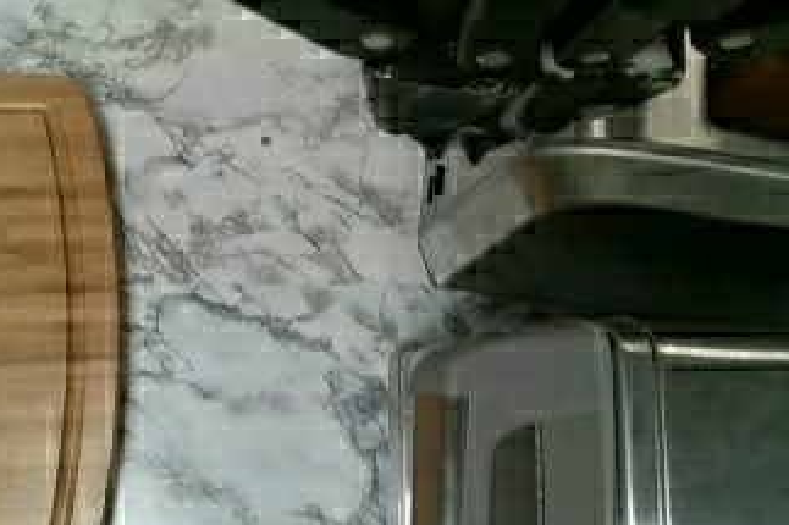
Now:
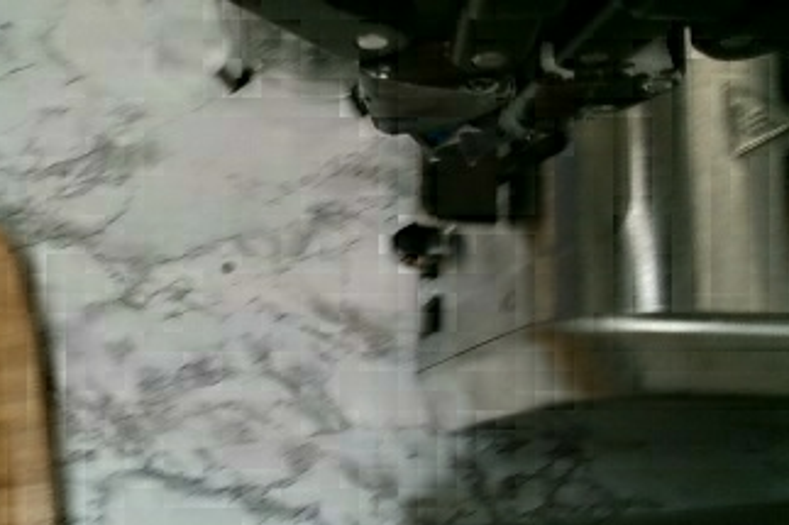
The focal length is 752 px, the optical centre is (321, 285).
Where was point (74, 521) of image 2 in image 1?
[135, 328]
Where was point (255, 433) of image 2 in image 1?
[282, 276]
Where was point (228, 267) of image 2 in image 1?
[266, 140]
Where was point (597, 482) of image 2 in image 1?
hidden
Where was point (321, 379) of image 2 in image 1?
[338, 239]
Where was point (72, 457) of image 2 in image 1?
[133, 279]
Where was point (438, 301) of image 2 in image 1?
[442, 169]
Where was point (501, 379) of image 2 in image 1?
[491, 210]
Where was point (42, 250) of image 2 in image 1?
[113, 109]
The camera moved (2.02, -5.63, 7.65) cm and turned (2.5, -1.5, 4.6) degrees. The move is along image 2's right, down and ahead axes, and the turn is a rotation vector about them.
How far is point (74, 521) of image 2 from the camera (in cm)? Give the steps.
Match in image 1: (135, 328)
Lens distortion: small
With the camera's turn undone = (135, 328) rotated by (-2.5, 1.5, -4.6) degrees = (160, 375)
Shift in y = 375 − 521 = -146 px
Pixels from centre = 375 − 285 = 90 px
Depth = (focal length × move down − pixels from centre × move ahead) ÷ shift = (752 × (-5.63) − 90 × 7.65) ÷ (-146) = (-4233.76 − 688.5) ÷ (-146) = -4922.26 ÷ (-146) = 33.7 cm
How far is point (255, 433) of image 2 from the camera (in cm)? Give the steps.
Match in image 1: (282, 276)
Lens distortion: small
With the camera's turn undone = (282, 276) rotated by (-2.5, 1.5, -4.6) degrees = (302, 311)
Shift in y = 311 − 433 = -122 px
Pixels from centre = 311 − 285 = 26 px
Depth = (focal length × move down − pixels from centre × move ahead) ÷ shift = (752 × (-5.63) − 26 × 7.65) ÷ (-122) = (-4233.76 − 198.9) ÷ (-122) = -4432.66 ÷ (-122) = 36.3 cm
